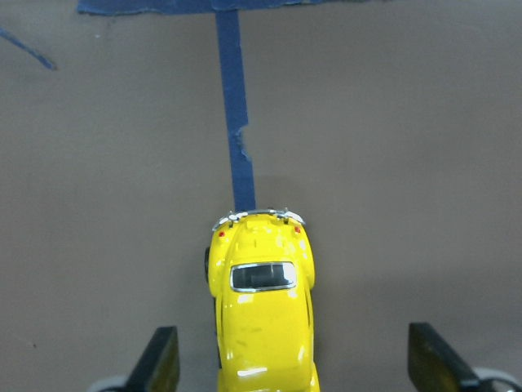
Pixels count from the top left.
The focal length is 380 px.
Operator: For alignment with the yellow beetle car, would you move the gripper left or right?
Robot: left
